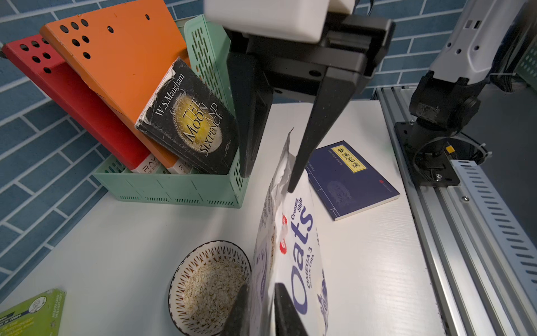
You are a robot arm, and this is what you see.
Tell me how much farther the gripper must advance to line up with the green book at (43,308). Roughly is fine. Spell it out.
four inches
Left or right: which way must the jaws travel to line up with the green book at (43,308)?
left
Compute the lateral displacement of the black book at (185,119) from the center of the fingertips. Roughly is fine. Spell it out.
left five inches
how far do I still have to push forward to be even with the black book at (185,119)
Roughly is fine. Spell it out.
eleven inches
